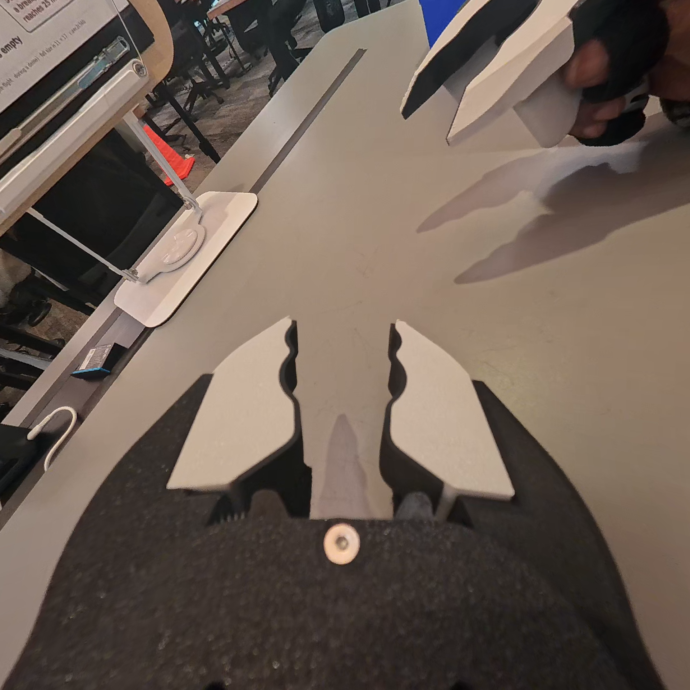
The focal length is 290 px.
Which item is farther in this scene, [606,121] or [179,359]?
[179,359]

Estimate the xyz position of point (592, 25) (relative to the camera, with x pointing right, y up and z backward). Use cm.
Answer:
(10.4, 13.4, -12.2)

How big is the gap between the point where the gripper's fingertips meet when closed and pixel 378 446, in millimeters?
87

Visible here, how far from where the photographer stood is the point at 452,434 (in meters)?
0.074

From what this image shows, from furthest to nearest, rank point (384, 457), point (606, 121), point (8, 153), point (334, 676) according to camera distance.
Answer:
point (8, 153)
point (606, 121)
point (384, 457)
point (334, 676)

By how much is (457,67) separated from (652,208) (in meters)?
0.152

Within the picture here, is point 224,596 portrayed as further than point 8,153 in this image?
No

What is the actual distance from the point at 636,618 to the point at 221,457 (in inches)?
6.77

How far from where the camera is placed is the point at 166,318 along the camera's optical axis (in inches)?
13.57

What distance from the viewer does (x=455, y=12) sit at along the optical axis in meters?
0.342

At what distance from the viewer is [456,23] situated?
6.72 inches

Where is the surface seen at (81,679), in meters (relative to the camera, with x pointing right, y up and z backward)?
(-0.033, -0.042, -0.036)

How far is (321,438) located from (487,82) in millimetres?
217

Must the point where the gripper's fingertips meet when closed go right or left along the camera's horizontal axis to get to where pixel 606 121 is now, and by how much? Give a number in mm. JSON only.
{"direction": "right", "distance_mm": 167}

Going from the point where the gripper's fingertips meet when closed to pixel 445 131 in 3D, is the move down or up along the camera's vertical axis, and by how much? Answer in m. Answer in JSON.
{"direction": "up", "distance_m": 0.214}

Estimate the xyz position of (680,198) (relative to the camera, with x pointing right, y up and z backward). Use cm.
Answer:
(20.9, 9.1, -18.0)

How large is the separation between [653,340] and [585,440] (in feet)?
0.217

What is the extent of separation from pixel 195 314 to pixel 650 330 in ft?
1.248

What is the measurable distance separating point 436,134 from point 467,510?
14.36 inches

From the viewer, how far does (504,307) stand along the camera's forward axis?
193mm

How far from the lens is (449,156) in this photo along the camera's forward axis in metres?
0.285

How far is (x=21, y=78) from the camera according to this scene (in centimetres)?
23.9

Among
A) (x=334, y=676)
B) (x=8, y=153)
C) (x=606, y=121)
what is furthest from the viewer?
(x=8, y=153)

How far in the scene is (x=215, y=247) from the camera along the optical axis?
0.376m

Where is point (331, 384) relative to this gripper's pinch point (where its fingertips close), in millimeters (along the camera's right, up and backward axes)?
(-9, -40, -75)

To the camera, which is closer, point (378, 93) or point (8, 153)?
point (8, 153)

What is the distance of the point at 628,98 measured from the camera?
0.582 ft
